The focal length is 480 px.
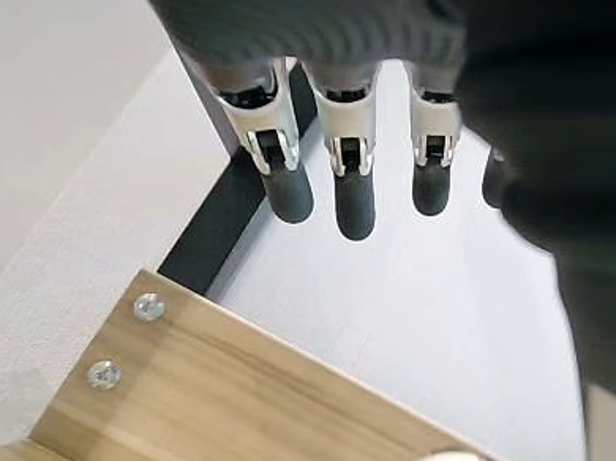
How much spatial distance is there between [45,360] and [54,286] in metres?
0.025

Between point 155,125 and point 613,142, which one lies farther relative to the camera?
point 155,125

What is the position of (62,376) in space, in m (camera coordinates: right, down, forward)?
(-0.076, 0.047, 0.162)

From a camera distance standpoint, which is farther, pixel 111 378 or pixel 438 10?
pixel 111 378

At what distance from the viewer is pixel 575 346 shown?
0.188ft

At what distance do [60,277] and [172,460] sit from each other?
7.6cm

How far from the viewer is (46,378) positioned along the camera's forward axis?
0.164m

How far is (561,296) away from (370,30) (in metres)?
0.046

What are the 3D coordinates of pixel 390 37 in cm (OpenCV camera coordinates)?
(1.3, -2.8, 7.3)

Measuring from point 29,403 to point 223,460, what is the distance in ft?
0.218

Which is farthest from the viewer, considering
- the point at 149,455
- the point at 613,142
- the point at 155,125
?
the point at 155,125

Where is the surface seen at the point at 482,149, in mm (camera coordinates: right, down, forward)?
(80, -38, 213)

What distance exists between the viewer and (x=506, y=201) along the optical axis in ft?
0.195

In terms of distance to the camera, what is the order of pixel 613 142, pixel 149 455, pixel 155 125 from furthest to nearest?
1. pixel 155 125
2. pixel 149 455
3. pixel 613 142

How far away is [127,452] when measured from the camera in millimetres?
137

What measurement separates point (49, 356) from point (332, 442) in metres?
0.097

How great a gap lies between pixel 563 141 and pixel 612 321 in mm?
21

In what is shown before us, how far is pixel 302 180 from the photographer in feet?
0.464

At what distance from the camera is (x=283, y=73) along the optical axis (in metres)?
0.117

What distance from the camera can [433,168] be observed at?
14.1 cm

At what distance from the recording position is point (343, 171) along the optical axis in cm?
14.0

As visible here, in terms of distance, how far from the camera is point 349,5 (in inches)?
2.69

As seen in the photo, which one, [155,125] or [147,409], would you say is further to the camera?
[155,125]
